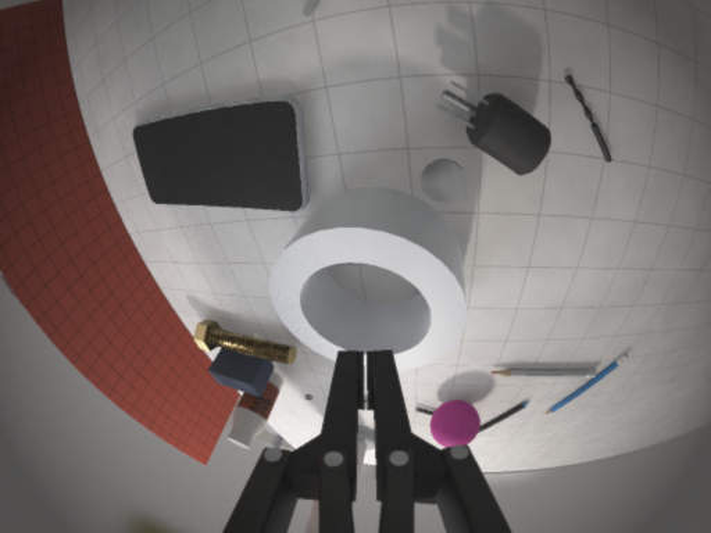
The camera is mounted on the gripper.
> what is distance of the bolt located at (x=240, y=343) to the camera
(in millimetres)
Roughly 274mm.
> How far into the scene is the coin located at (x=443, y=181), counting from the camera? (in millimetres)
Roughly 146mm.
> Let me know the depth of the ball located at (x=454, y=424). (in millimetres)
Roughly 247mm.
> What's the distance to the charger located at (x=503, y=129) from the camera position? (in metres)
Roughly 0.09m.
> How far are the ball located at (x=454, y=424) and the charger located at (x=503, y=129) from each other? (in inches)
Roughly 10in.
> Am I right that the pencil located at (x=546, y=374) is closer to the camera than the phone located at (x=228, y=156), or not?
No.
